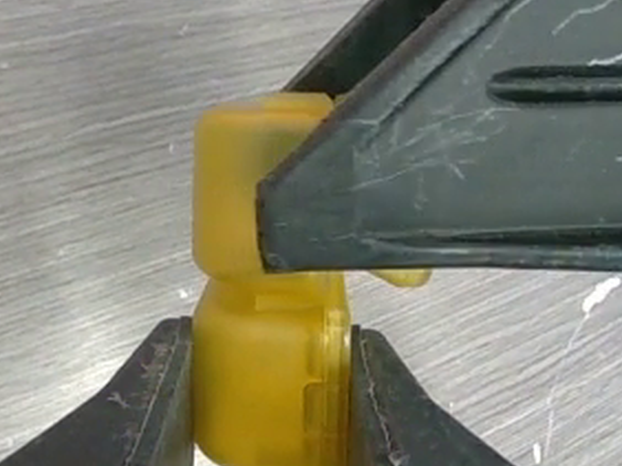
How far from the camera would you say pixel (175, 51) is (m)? 0.333 m
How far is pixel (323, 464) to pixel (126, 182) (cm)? 20.6 cm
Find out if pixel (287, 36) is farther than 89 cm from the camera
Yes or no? no
